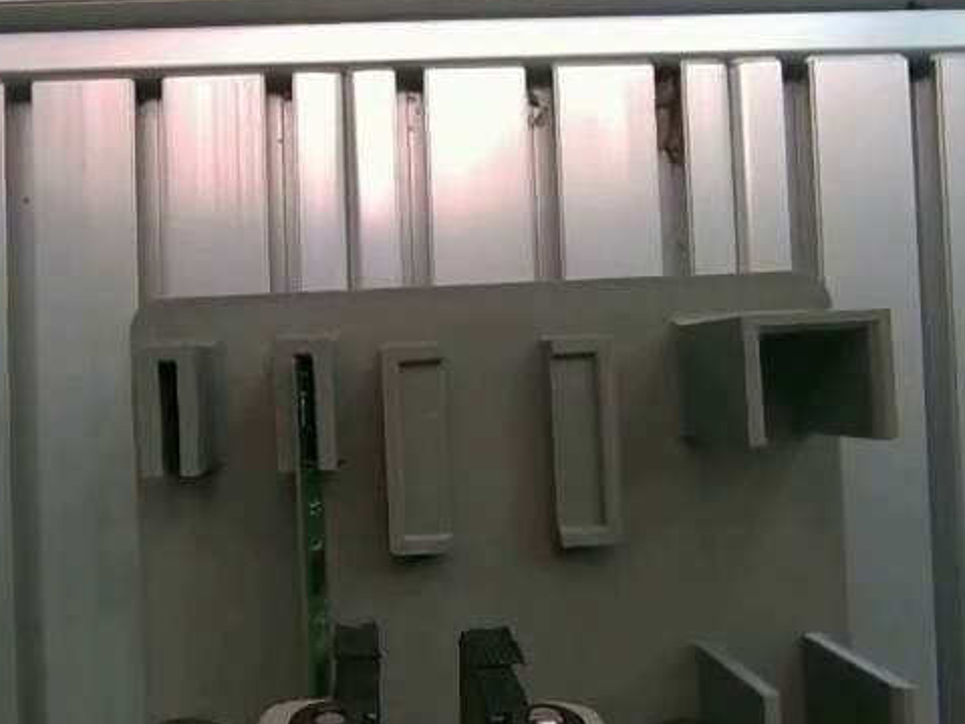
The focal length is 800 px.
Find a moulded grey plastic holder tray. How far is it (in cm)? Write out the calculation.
Pixel: (589, 466)
Edges: (145, 566), (840, 537)
Size in the image = sqrt((840 - 145)^2 + (566 - 537)^2) = 696 px
Physical size: about 20.4 cm
Distance = focal length * physical size / size in the image = 800 * 20.4 / 696 = 23.4 cm
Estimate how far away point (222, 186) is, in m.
0.24
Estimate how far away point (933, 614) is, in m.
0.24
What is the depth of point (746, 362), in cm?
19.6
